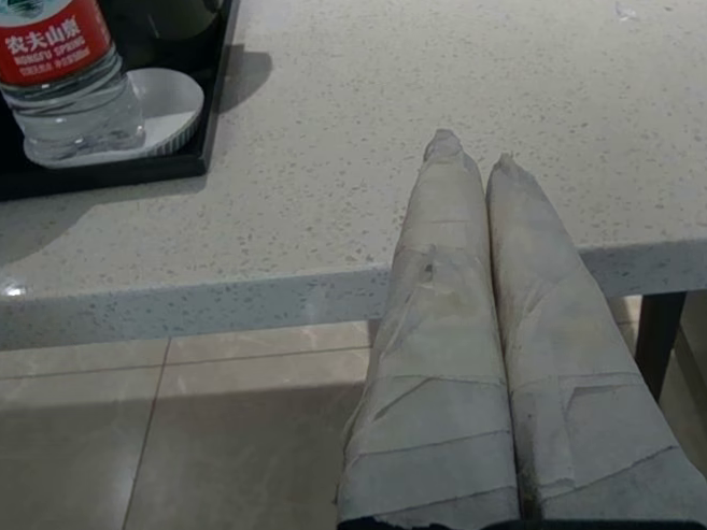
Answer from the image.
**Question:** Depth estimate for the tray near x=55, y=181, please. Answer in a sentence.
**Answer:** The z-distance from the camera to the tray near x=55, y=181 is 39.0 centimeters.

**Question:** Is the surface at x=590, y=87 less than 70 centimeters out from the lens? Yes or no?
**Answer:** Yes

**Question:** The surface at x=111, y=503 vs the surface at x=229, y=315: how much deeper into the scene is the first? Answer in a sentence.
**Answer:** The surface at x=111, y=503 is farther from the camera than the surface at x=229, y=315 by 85.4 centimeters.

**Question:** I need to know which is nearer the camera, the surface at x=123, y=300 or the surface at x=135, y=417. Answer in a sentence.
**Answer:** Of the surface at x=123, y=300 and the surface at x=135, y=417, the lower depth value goes to the surface at x=123, y=300.

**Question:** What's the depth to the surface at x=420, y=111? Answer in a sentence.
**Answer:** The surface at x=420, y=111 has a depth from the camera of 41.7 centimeters.

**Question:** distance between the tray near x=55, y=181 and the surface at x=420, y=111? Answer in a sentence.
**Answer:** distance from the tray near x=55, y=181 to the surface at x=420, y=111 is roughly 20.7 centimeters

